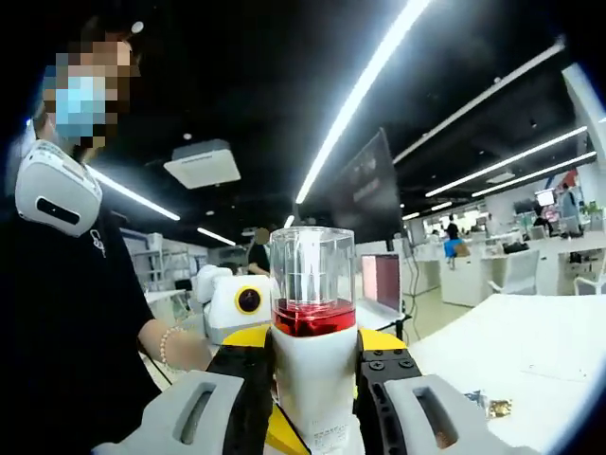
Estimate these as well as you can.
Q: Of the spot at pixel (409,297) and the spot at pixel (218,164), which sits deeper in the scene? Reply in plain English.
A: Between the spot at pixel (409,297) and the spot at pixel (218,164), the greater distance from the camera belongs to the spot at pixel (409,297).
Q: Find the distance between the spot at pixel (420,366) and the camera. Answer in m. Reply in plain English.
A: The range from the camera to the spot at pixel (420,366) is 0.48 m.
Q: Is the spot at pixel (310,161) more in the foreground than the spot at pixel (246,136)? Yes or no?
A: No
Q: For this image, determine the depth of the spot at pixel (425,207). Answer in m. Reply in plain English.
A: In this image, the depth of the spot at pixel (425,207) is roughly 5.31 m.
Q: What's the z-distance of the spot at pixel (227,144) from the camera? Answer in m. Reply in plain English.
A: The spot at pixel (227,144) appears at a camera distance of 2.17 m.
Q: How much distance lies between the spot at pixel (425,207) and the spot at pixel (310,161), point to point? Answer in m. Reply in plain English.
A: The Euclidean distance from the spot at pixel (425,207) to the spot at pixel (310,161) measures 3.94 m.
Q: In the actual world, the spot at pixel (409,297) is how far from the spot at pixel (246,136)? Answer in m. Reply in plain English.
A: The real-world distance between the spot at pixel (409,297) and the spot at pixel (246,136) is approximately 3.92 m.
